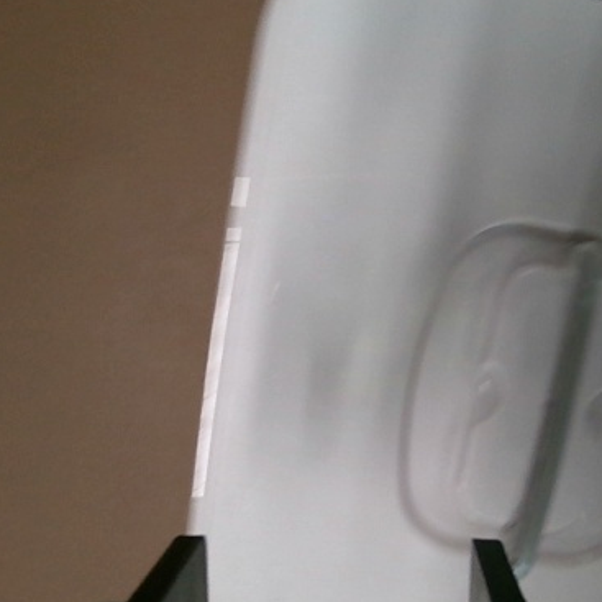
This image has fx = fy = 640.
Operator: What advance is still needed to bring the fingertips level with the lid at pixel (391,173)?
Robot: ~2.1 in
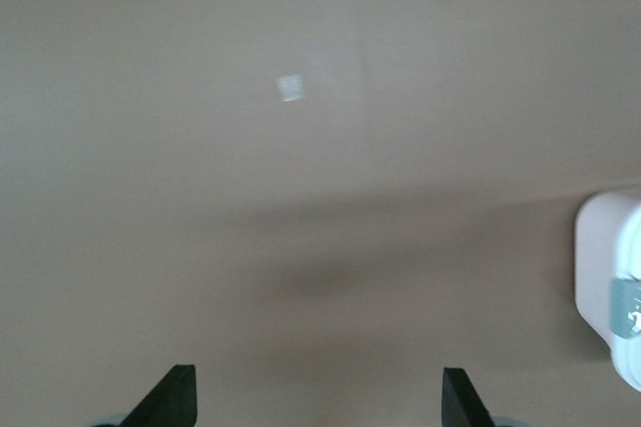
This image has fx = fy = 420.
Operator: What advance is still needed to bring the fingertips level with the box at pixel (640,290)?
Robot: ~10.2 in
